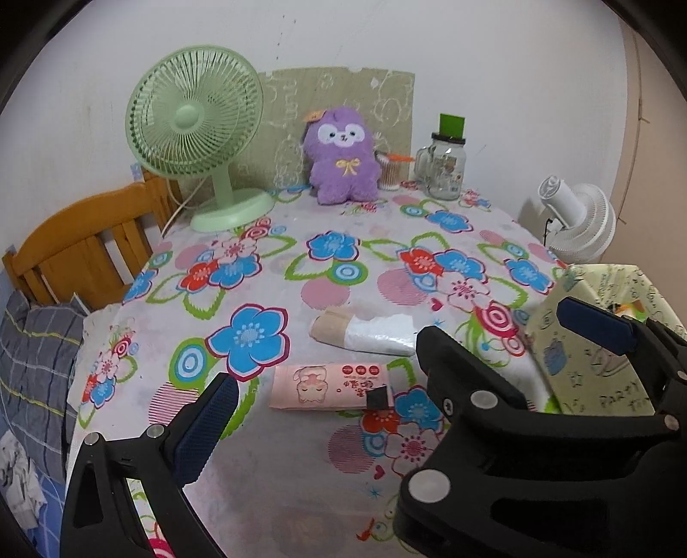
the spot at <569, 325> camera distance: 4.5 in
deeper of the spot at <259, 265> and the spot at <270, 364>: The spot at <259, 265>
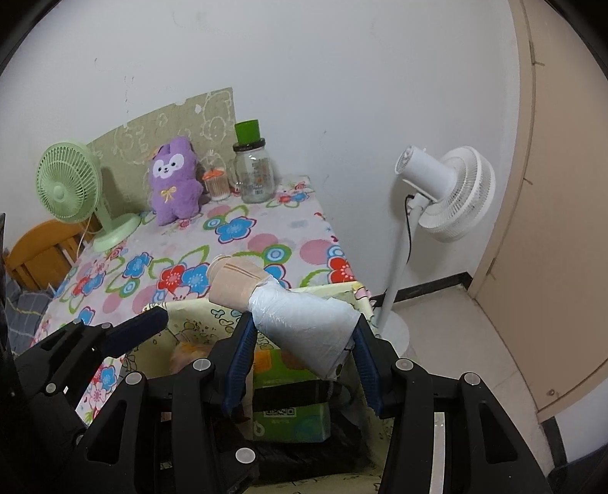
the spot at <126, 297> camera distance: 12.7 in
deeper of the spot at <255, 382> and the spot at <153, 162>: The spot at <153, 162>
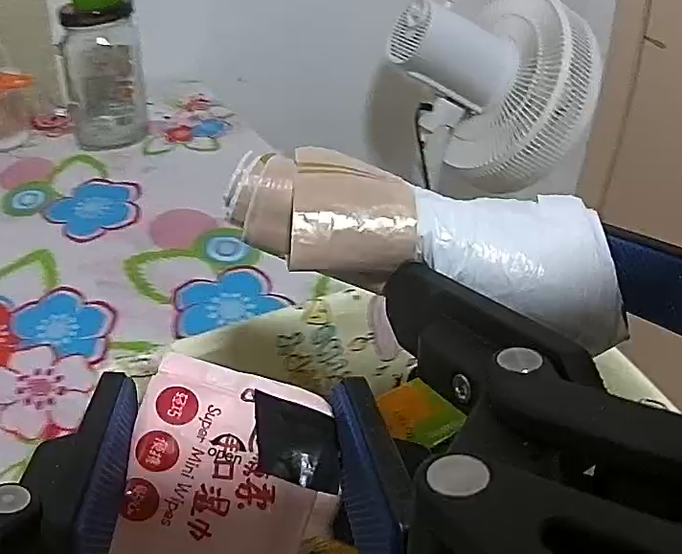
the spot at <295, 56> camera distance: 29.5 in
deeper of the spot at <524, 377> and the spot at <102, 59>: The spot at <102, 59>
